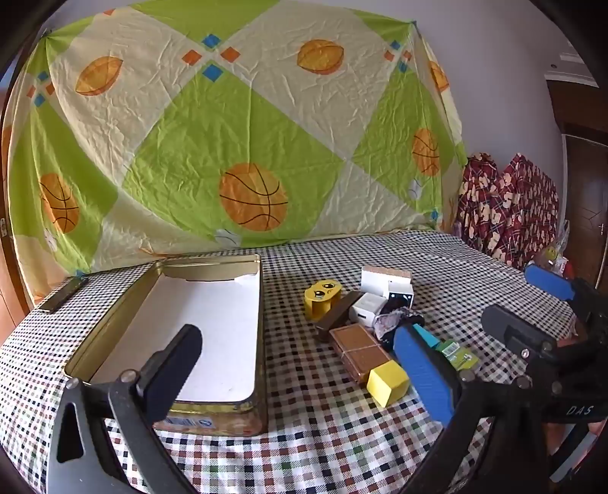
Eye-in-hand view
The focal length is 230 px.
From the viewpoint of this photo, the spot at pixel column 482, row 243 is 67.2 cm away.
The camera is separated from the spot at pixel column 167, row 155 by 39.8 cm.
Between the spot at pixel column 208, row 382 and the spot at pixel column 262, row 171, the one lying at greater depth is the spot at pixel column 262, row 171.
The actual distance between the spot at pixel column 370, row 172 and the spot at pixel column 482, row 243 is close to 54.6 cm.
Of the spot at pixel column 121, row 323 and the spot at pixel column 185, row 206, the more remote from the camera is the spot at pixel column 185, row 206.
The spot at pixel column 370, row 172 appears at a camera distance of 56.2 cm.
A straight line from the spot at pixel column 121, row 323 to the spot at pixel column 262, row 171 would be 40.2 cm long.
